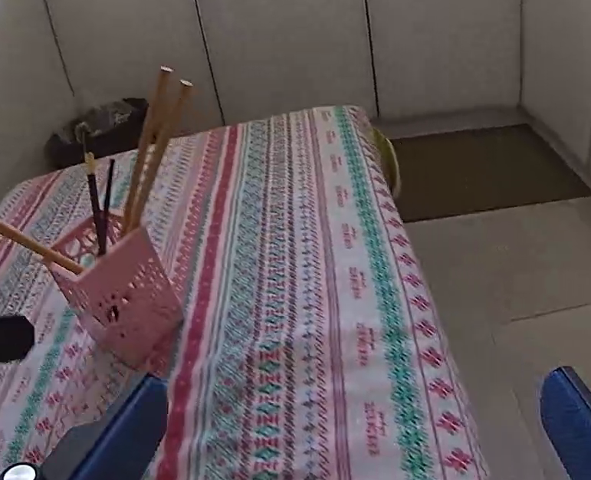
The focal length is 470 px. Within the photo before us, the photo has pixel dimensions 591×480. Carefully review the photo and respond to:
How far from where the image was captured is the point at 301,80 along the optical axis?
1133 mm

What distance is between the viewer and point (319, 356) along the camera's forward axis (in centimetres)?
33.0

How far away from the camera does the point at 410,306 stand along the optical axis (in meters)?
0.354

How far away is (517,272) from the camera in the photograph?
0.778 meters

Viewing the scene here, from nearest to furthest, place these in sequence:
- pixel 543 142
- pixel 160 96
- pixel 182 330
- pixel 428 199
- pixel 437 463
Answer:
pixel 437 463 < pixel 160 96 < pixel 182 330 < pixel 428 199 < pixel 543 142

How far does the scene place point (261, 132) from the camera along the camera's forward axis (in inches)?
26.28

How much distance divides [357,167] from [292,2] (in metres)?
0.675

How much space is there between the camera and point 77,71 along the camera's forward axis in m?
1.099

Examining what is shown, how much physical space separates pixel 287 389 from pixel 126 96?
1.053 m

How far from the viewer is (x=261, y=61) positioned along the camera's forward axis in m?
1.102

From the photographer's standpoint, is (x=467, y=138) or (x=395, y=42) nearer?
(x=395, y=42)

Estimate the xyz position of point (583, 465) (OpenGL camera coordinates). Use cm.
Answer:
(5.9, -4.8, -7.7)

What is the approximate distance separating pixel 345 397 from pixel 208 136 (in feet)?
1.614

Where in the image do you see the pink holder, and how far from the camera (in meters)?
[118, 303], 0.338 meters

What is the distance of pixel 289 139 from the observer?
2.086 feet

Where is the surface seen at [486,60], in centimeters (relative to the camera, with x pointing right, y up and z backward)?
(48.0, 46.7, -108.5)

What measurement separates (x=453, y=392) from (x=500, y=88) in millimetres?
1079

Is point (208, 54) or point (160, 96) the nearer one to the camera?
point (160, 96)
